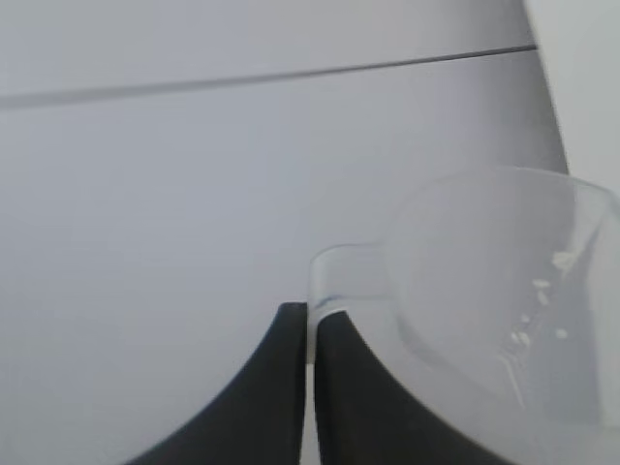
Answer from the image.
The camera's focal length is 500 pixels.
[request] What's the distance to the spot at (369, 390) from the camera position, in mm? Leave out the unit.
[reply] 81
[request] For this image, determine the depth of the spot at (380, 413). Report lengths in mm. Leave out the unit.
[reply] 74
[request] From where this photo was taken, how far away is the spot at (255, 389), in mm? Leave out the unit.
[reply] 81
[request] Give me the depth of the spot at (413, 431). Report lengths in mm. Leave out the unit.
[reply] 68
[request] Taking depth into account, what's the distance between the spot at (380, 413) and the spot at (413, 431), in mm? Leave out the unit.
[reply] 7
[request] I'd like to know the distance between the spot at (369, 390) and the spot at (255, 389). Report lengths in mm. Leave out the unit.
[reply] 18
[request] How far does the camera sit from the spot at (282, 338), in mm? Leave out the unit.
[reply] 99
[request] Which has the lower depth value, the spot at (326, 347) or the spot at (387, 434)?
[reply] spot at (387, 434)
